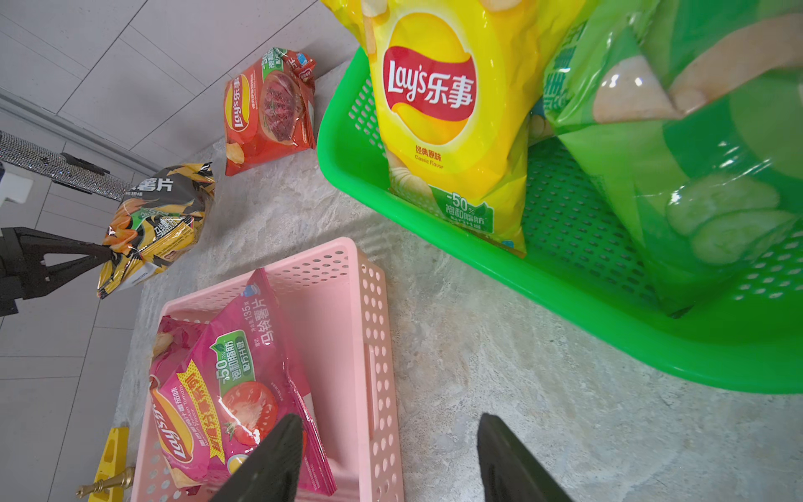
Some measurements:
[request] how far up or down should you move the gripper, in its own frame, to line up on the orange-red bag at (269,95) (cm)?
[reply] 11.0 cm up
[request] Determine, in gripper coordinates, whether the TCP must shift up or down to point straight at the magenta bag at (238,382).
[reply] down
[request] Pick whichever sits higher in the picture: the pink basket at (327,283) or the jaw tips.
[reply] the pink basket at (327,283)
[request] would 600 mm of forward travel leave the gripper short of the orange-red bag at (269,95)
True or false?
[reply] false
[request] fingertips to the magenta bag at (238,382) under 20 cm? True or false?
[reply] false
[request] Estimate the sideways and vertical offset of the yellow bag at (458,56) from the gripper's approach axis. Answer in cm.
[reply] 3.8 cm to the right, 11.5 cm up
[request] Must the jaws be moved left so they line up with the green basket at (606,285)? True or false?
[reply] false
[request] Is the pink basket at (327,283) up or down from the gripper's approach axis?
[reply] down
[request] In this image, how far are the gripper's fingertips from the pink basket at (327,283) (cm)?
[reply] about 27.2 cm
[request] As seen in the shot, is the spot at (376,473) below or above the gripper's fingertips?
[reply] below
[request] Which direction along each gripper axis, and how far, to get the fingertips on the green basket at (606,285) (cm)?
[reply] 17.2 cm to the right, 2.7 cm down, 13.3 cm forward
